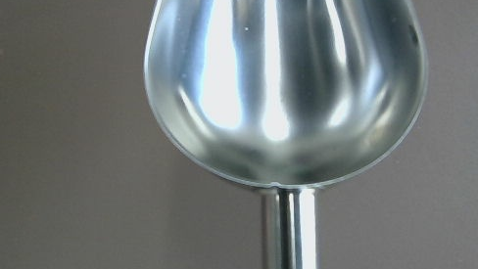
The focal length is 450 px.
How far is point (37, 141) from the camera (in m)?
0.312
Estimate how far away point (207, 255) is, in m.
0.308
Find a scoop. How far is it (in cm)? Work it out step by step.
Position in the image: (286, 60)
Edges: (153, 111), (417, 111)
Size in pixels = 417 - 153 = 264 px
Actual size ≈ 9.1 cm
Distance from the camera = focal length × actual size / size in pixels = 450 × 9.1 / 264 = 15.5 cm
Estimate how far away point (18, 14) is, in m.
0.312
